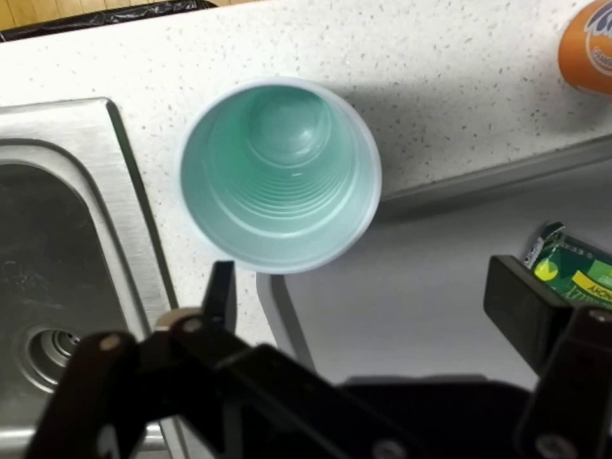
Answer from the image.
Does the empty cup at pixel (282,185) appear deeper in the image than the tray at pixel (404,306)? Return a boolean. false
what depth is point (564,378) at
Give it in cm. 9.0 cm
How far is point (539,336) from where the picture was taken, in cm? 13.4 cm
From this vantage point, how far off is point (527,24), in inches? 11.4 in
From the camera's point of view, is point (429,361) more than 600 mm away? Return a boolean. false
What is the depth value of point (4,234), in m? 0.430 m
